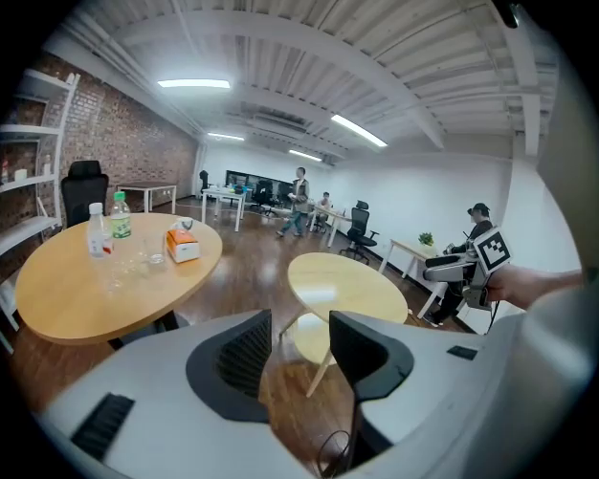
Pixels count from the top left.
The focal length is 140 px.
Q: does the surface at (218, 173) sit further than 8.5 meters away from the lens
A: No.
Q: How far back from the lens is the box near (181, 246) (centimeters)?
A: 39.8 centimeters.
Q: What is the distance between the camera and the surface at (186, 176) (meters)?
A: 4.309 meters.
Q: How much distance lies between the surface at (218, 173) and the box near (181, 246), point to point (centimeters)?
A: 599.9 centimeters.
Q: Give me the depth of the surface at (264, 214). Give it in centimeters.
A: 498.6 centimeters.
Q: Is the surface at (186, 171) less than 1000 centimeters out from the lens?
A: Yes.
